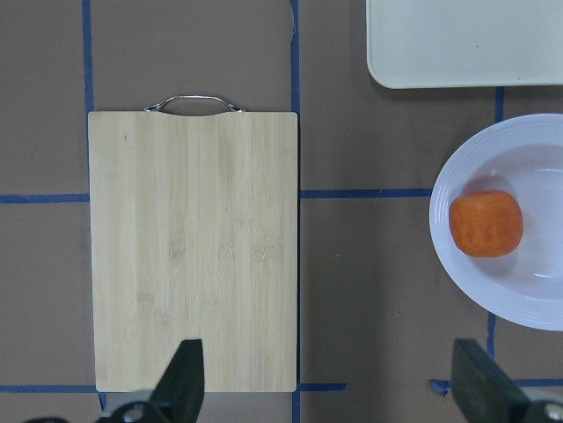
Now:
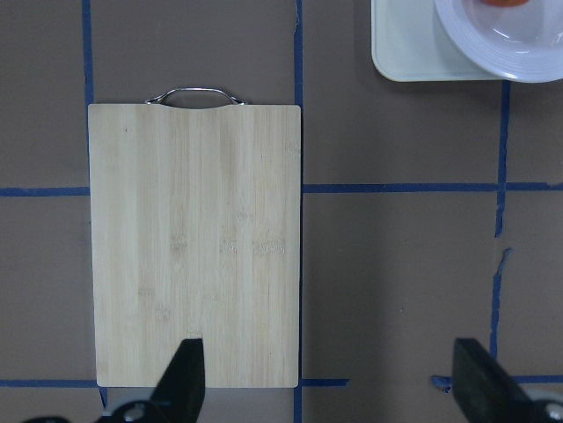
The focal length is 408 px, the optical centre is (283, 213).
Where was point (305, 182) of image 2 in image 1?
[302, 188]
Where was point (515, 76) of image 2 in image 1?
[509, 82]
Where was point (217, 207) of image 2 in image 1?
[215, 213]
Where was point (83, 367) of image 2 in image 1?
[82, 372]
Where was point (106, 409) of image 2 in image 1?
[104, 411]
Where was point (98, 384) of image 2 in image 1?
[98, 389]
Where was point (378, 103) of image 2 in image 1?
[374, 110]
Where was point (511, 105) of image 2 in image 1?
[505, 111]
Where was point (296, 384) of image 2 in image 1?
[294, 389]
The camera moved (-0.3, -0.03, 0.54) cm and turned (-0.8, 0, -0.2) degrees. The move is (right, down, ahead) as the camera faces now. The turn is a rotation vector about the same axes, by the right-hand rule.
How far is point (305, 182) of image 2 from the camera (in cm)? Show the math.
Match in image 1: (302, 188)
Lens distortion: small
With the camera's turn undone = (302, 188) rotated by (0.8, 0, 0.2) degrees = (302, 182)
Disparity in x = 302 − 305 = -3 px, too small to triangulate
Depth ≈ 48.3 cm
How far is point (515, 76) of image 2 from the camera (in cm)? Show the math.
Match in image 1: (509, 82)
Lens distortion: small
With the camera's turn undone = (509, 82) rotated by (0.8, 0, 0.2) degrees = (511, 76)
Disparity in x = 511 − 515 = -4 px, too small to triangulate
Depth ≈ 44.6 cm
